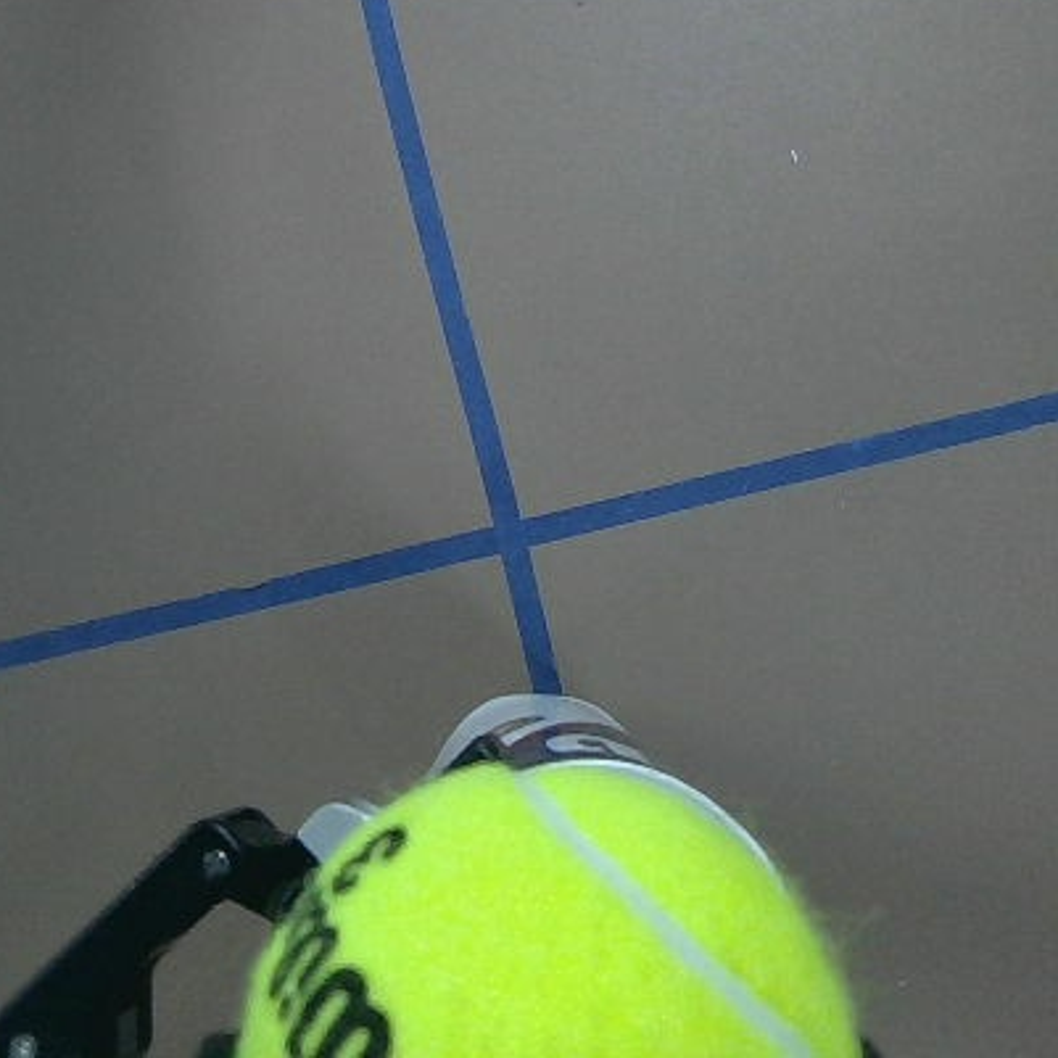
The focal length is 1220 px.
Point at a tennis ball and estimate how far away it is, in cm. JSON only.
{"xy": [555, 911], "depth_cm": 11.9}
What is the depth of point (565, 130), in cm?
44.9
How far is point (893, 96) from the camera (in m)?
0.439
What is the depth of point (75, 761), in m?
0.440
